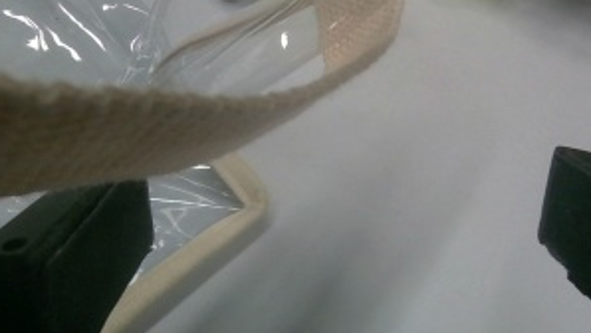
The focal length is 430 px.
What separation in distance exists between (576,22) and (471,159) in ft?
0.652

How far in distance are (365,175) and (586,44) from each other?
0.229 meters

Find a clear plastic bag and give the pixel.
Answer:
[82,20]

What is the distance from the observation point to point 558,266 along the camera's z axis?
0.180 m

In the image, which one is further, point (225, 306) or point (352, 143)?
point (352, 143)

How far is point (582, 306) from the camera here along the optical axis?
17.1 cm

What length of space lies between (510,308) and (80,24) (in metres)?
0.240

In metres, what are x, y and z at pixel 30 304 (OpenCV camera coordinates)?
(-0.036, 0.019, 0.060)

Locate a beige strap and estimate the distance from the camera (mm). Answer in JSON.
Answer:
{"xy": [30, 123], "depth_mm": 35}

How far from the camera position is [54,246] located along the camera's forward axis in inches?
2.46

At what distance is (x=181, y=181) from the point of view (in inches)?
6.64

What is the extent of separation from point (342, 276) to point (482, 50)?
0.622 feet

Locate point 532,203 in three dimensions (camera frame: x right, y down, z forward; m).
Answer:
(0.111, 0.017, 0.200)

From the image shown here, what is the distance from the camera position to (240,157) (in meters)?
0.185

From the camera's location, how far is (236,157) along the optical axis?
184 millimetres

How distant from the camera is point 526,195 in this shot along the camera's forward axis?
202 millimetres

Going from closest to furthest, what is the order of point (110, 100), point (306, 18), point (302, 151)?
point (110, 100) < point (306, 18) < point (302, 151)

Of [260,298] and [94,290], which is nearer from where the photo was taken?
[94,290]

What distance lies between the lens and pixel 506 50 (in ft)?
0.904
